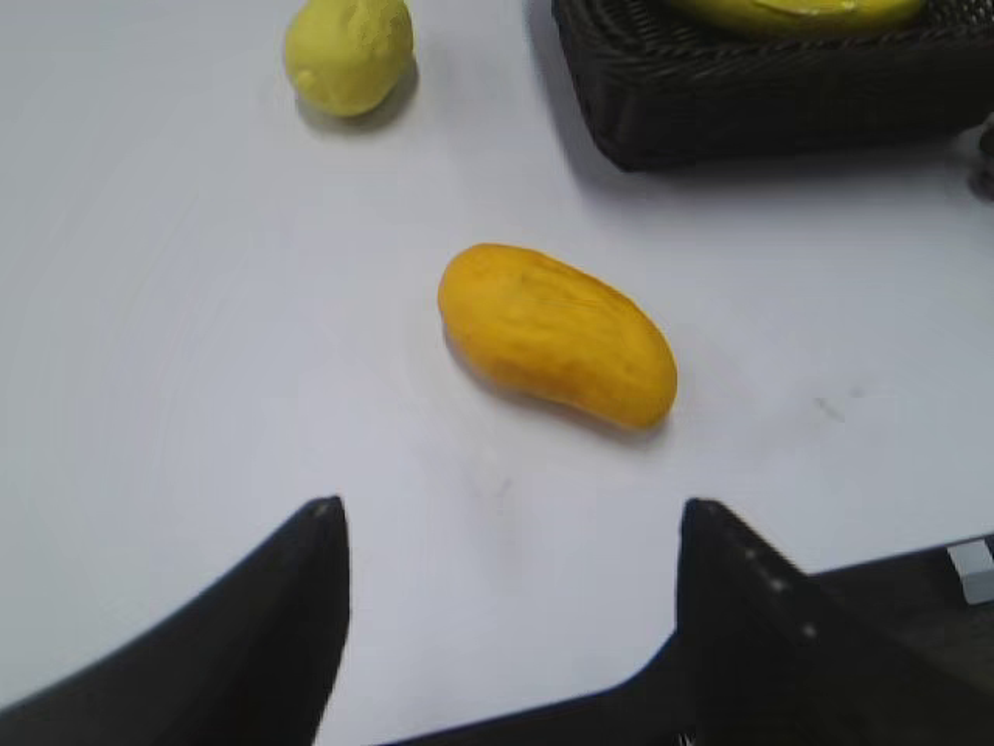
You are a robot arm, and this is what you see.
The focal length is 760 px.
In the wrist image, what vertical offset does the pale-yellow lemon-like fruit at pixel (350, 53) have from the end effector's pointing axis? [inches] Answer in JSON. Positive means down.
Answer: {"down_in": -3.0}
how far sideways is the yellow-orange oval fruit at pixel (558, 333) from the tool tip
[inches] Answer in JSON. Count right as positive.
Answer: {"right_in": 0.8}
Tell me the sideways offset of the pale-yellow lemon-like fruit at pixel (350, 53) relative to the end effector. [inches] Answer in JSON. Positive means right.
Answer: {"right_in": -3.2}
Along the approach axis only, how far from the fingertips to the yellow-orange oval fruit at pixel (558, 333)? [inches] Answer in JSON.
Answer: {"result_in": 8.2}
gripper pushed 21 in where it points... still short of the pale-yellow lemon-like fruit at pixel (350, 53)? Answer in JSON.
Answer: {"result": false}
